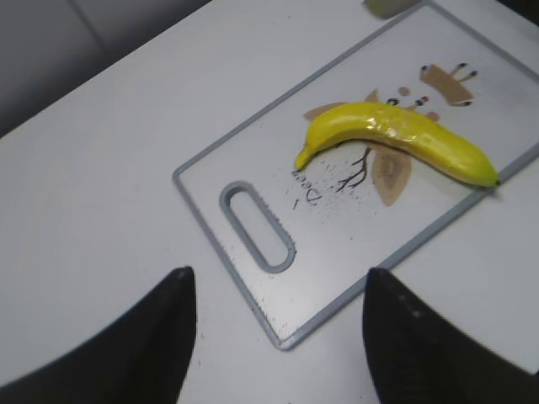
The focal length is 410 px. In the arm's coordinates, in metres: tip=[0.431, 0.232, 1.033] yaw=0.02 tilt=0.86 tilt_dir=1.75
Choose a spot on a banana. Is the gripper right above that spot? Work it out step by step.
Banana: pixel (402, 130)
Going straight down, the gripper lands at: (330, 372)
Gap right in the image ≈ 0.082 m
Gap up in the image ≈ 0.206 m
Image right, in the arm's axes = (cos(yaw), sin(yaw)) = (cos(0.02), sin(0.02)) = (1.000, 0.020)
Image up, in the arm's axes = (-sin(yaw), cos(yaw)) = (-0.020, 1.000)
Move = gap right × image right + gap up × image up = 0.082 × (1.000, 0.020) + 0.206 × (-0.020, 1.000) = (0.078, 0.208) m
Target = tip + move = (0.431, 0.232) + (0.078, 0.208) = (0.509, 0.440) m
Distance to move = √(0.078² + 0.208²) = 0.222 m
Lined up (within 0.02 m)? 0.222 ≥ 0.02, so no
